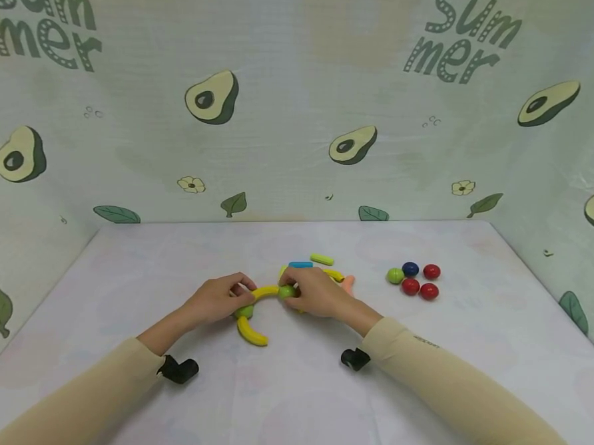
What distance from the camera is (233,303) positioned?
51.5cm

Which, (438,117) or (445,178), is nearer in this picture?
(438,117)

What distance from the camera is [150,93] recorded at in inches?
20.46

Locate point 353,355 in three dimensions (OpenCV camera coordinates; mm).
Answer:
(86, 225, 460)

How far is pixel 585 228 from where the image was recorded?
0.52 meters

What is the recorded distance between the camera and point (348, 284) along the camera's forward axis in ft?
2.02

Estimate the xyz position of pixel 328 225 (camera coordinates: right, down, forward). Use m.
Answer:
(0.081, 0.009, 0.785)

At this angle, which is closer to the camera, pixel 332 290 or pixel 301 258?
pixel 332 290

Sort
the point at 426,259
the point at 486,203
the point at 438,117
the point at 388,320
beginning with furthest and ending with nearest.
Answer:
1. the point at 486,203
2. the point at 426,259
3. the point at 438,117
4. the point at 388,320

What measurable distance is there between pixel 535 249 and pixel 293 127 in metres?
0.58

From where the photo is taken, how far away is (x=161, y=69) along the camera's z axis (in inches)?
19.19

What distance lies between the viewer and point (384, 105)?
546 millimetres

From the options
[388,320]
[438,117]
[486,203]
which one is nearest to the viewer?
[388,320]

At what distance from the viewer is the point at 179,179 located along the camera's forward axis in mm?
670

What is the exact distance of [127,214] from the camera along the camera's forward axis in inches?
30.07

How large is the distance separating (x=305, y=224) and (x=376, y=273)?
0.24 meters

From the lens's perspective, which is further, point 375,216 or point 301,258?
point 375,216

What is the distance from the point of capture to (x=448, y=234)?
0.75 m

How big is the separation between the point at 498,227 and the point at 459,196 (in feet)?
0.48

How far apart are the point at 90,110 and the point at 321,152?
1.384 ft

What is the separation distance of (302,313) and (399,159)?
0.40 m

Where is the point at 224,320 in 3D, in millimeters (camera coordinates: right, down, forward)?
(-128, 194, 549)

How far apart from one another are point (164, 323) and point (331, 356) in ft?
0.87
